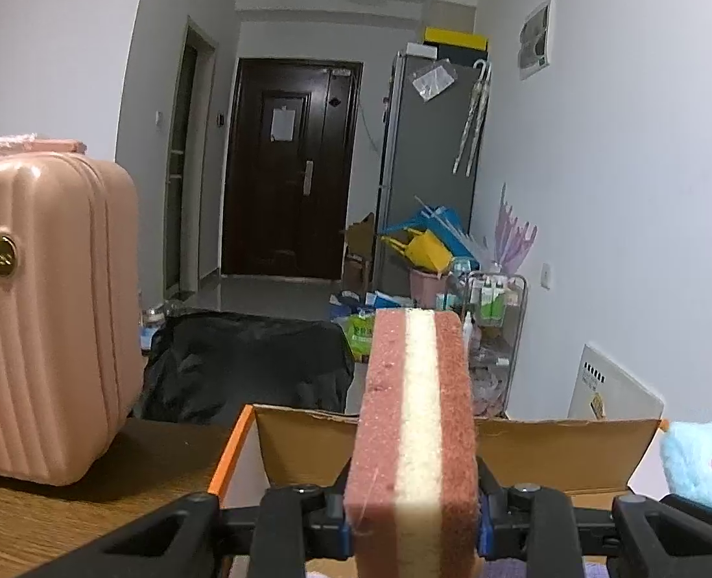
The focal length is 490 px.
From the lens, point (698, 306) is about 0.9 m away.
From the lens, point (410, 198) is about 2.9 m away.
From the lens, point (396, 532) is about 0.1 m away.
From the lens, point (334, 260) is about 4.9 m away.
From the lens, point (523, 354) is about 1.9 m away.
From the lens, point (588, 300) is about 1.4 m away.
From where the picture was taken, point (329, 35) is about 4.3 m away.
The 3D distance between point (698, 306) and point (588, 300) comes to 0.5 m.
